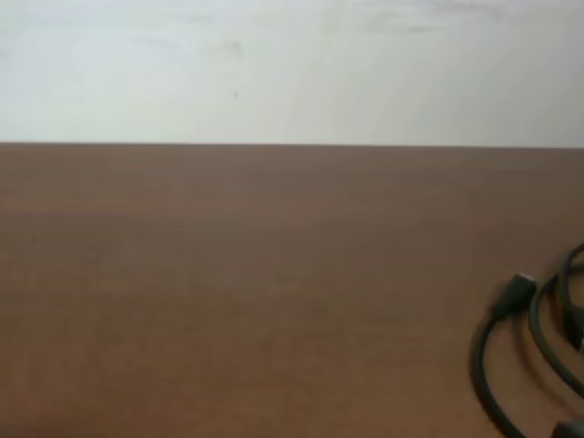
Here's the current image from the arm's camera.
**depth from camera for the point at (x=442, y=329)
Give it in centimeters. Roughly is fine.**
Estimated at 38 cm.

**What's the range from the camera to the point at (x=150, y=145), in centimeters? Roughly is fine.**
I'd say 63 cm.

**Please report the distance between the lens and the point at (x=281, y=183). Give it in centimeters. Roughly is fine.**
55 cm.

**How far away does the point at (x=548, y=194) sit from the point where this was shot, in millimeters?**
Around 536 mm.

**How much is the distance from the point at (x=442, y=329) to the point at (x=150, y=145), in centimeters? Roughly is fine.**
I'd say 37 cm.

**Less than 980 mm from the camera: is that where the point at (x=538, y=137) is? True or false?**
true

